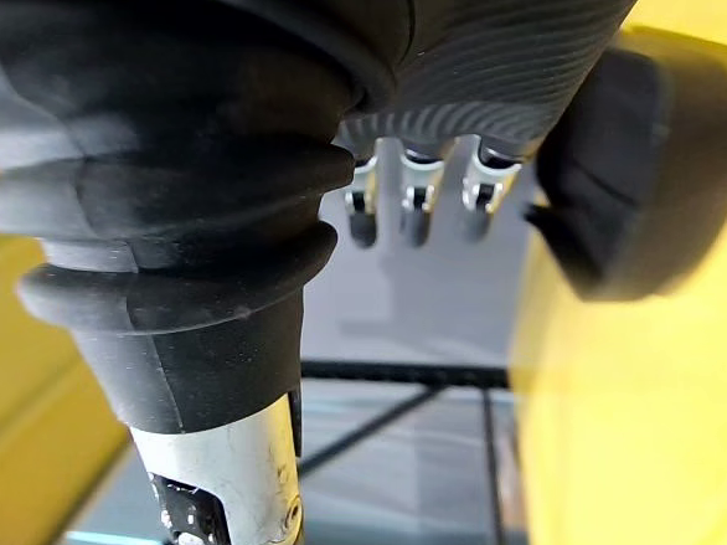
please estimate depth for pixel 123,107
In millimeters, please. Approx. 45 millimeters.
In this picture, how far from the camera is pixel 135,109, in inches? Approx. 1.8 inches.
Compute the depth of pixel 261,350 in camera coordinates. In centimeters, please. Approx. 7.5 centimeters.
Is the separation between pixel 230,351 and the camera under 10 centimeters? Yes.
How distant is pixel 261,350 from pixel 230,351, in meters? Approx. 0.006 meters.
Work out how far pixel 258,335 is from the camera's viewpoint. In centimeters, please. Approx. 7.4 centimeters.
